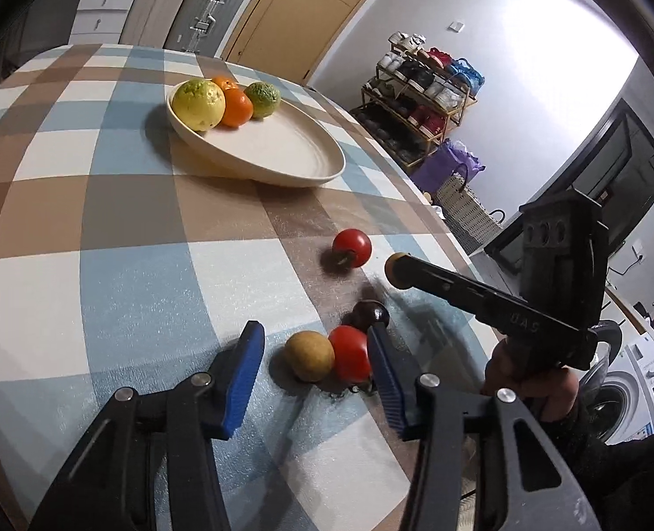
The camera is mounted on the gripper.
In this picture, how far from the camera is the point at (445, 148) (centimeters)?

roughly 140.6 centimeters

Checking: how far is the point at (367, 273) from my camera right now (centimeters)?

roughly 23.6 centimeters

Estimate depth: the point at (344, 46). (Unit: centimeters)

roughly 206.1 centimeters

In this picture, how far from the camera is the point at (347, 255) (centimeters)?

roughly 20.3 centimeters

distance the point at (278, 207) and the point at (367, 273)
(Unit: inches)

roughly 3.8 inches

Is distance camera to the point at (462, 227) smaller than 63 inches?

yep

